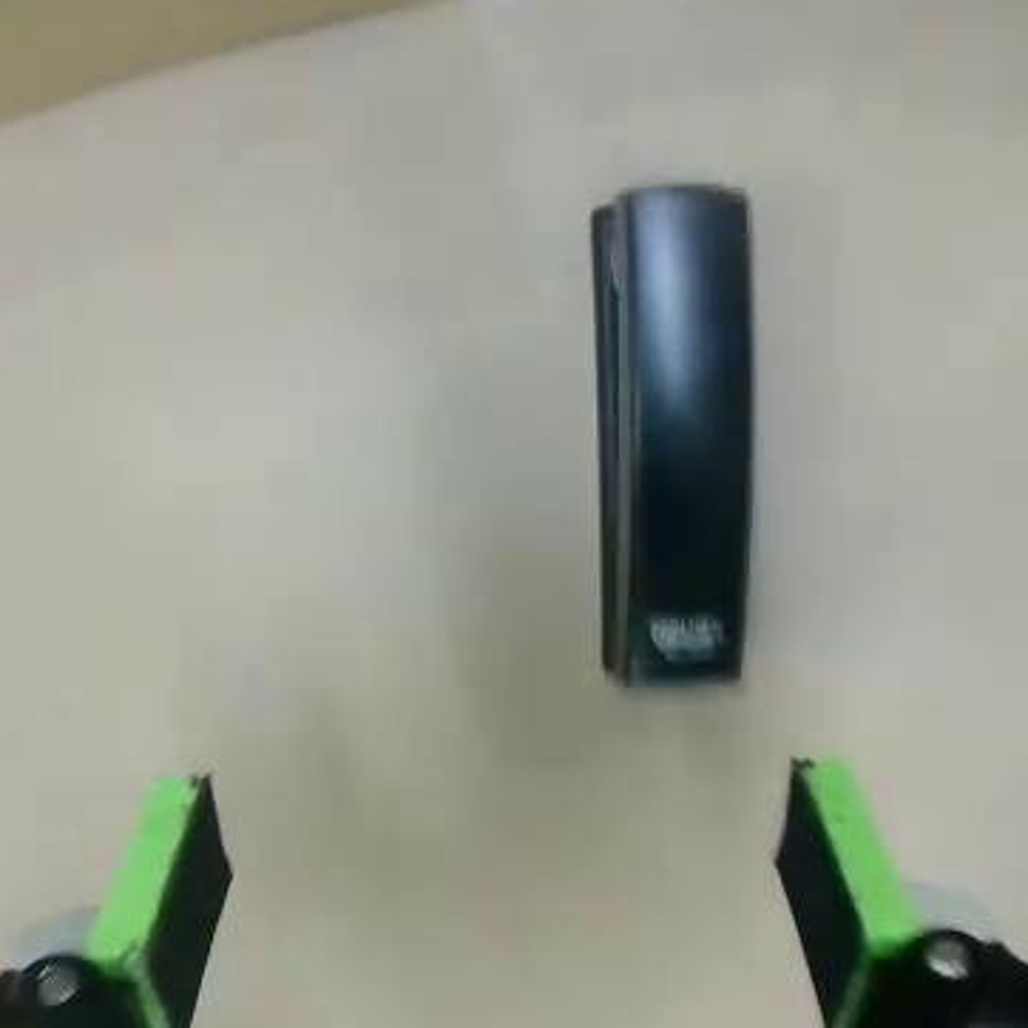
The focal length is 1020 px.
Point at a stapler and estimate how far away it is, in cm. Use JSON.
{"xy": [677, 472], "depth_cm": 21.6}
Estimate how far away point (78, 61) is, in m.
0.242
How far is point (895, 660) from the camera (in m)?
0.254
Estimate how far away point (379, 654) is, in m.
0.262
